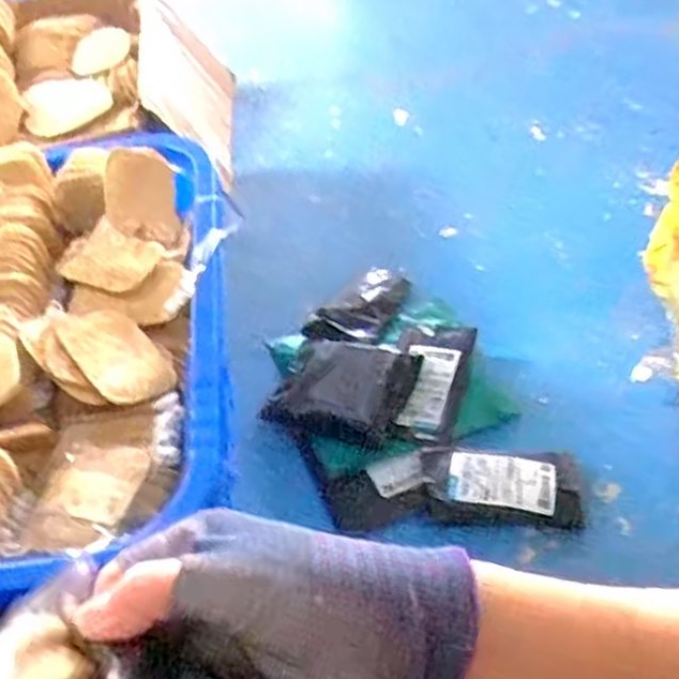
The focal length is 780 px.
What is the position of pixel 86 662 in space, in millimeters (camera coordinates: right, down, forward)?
(-85, 109, 258)

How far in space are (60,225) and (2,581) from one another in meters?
0.46

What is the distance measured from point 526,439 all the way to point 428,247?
0.51 meters

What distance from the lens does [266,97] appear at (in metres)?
1.73

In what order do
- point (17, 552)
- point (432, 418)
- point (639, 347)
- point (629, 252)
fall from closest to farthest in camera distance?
1. point (17, 552)
2. point (432, 418)
3. point (639, 347)
4. point (629, 252)

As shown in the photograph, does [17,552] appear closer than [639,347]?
Yes

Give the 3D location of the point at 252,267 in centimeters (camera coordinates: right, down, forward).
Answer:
(-16.6, -13.6, 150.7)

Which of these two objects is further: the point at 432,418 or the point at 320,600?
the point at 432,418

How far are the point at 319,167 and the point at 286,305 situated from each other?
30.3 cm

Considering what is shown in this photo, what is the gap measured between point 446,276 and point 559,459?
1.747ft

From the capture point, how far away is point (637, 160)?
1.68 metres

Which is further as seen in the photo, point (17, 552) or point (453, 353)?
point (453, 353)

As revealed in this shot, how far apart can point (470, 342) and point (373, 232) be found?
41.2 cm

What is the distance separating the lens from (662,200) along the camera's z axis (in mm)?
1404

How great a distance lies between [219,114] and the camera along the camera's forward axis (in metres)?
1.35

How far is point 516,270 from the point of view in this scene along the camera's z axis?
1357 millimetres

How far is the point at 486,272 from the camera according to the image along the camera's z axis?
1.38 metres

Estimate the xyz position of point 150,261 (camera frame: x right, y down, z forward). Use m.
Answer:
(-0.183, -0.074, 0.766)

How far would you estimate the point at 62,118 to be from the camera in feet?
3.42

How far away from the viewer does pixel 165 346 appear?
730mm

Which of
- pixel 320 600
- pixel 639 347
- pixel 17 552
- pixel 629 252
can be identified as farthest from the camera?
pixel 629 252

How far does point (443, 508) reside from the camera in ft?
3.16

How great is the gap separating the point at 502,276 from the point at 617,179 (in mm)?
377
